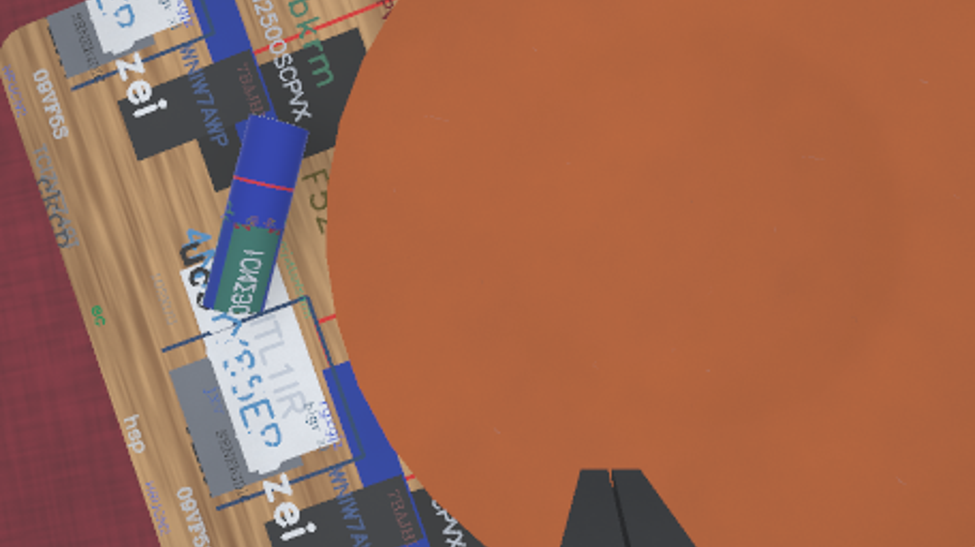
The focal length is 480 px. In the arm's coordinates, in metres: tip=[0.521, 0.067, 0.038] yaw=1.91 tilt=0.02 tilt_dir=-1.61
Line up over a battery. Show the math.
Battery: pixel (255, 216)
Going straight down, the gripper lands at: (594, 387)
Gap right in the image: about -0.109 m
Gap up in the image: about 0.061 m
Image right, in the arm's axes = (cos(yaw), sin(yaw)) = (cos(1.91), sin(1.91)) = (-0.333, 0.943)
Image up, in the arm's axes = (-sin(yaw), cos(yaw)) = (-0.943, -0.333)
Move = gap right * image right + gap up * image up = -0.109 * (-0.333, 0.943) + 0.061 * (-0.943, -0.333) = (-0.021, -0.123) m
Goal = tip + move = (0.521, 0.067) + (-0.021, -0.123) = (0.500, -0.056) m
Distance to move = sqrt((-0.021)^2 + (-0.123)^2) = 0.125 m
Lined up already (within 0.02 m)? 0.125 >= 0.02, so no
